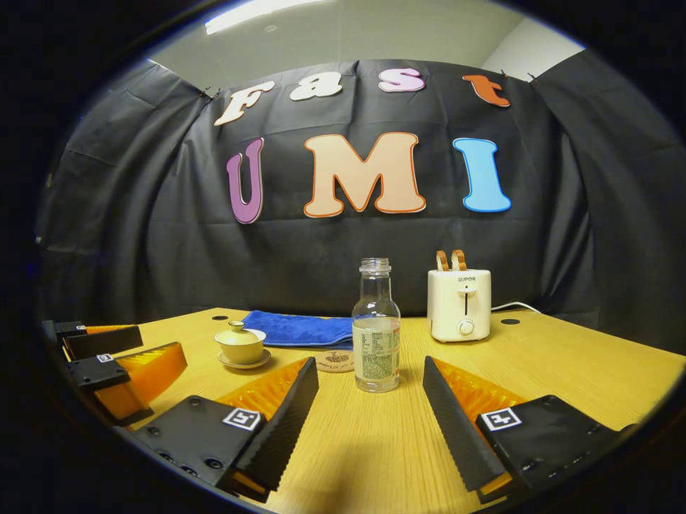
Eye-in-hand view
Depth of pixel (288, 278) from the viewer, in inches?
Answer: 28.2 inches
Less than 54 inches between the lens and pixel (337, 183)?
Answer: yes
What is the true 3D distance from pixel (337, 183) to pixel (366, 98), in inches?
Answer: 17.3 inches
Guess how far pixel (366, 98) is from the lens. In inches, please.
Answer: 26.3 inches
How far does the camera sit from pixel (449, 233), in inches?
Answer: 24.4 inches
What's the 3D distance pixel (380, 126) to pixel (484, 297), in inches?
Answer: 26.7 inches
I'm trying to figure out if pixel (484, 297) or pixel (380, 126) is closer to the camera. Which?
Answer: pixel (484, 297)
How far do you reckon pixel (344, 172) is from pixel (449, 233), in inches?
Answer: 14.9 inches
